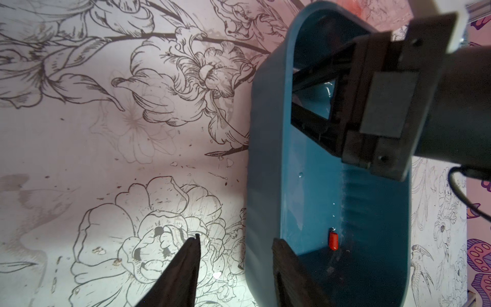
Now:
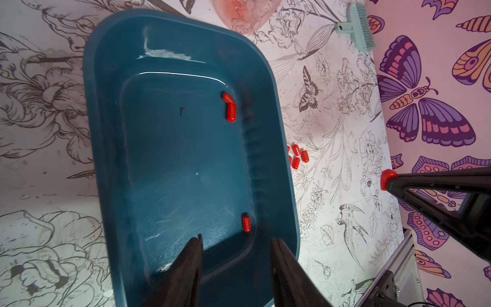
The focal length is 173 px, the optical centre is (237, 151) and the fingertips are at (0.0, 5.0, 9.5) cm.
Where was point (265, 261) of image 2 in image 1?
[356, 293]
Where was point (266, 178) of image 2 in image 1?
[368, 198]
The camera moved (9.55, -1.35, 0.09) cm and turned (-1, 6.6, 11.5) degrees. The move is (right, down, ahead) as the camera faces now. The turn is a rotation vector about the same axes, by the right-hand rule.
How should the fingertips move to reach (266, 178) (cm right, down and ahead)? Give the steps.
In image 1: (368, 198)
Lens distortion: small
With the camera's turn undone = (368, 198) rotated by (1, -6.6, -11.5) degrees = (344, 168)
Shift in x = 344 - 266 = 78 px
Pixels from centre = 344 - 237 = 107 px
Depth = (focal length * move right - pixels from centre * move ahead) / shift = (173 * 9.55 - 107 * 0.09) / 78 = (1652.15 - 9.63) / 78 = 1642.52 / 78 = 21.1 cm
Right of the camera ~ 3.6 cm
Down from the camera ~ 3.1 cm
From the fingertips = (right, down, depth) - fingertips = (3.6, 3.1, 21.1) - (0.0, 5.0, 9.5) = (3.6, -1.9, 11.6) cm
Between the fingers? no
